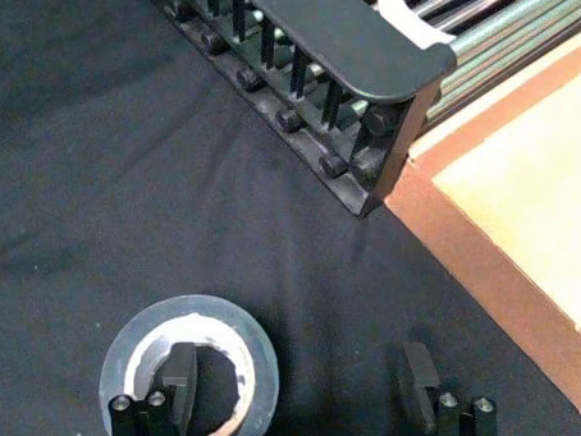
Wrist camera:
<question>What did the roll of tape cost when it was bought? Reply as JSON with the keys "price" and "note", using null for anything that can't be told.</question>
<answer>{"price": null, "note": "The photo doesn't show what the tape cost."}</answer>
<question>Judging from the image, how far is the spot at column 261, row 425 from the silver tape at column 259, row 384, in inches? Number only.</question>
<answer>0.6</answer>
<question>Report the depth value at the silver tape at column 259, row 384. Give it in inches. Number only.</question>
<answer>6.9</answer>
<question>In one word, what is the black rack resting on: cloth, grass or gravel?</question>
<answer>Cloth</answer>
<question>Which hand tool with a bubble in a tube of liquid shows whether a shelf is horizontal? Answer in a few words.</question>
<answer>A spirit level</answer>
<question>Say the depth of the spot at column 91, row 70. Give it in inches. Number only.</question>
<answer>10.2</answer>
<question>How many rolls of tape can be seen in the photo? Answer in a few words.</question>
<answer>One roll</answer>
